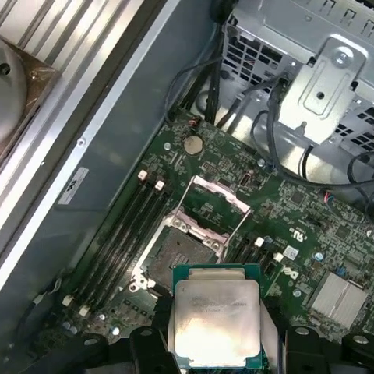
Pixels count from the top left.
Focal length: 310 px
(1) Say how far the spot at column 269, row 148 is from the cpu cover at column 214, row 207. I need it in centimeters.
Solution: 8.6 centimeters.
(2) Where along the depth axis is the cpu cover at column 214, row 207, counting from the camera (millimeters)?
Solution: 324 millimeters.
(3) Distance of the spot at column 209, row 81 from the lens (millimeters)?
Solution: 343 millimeters.
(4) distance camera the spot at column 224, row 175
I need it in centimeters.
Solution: 32.6 centimeters.
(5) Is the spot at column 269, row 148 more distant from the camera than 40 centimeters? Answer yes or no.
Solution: No.
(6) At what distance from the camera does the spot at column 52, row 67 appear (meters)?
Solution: 0.371 meters.
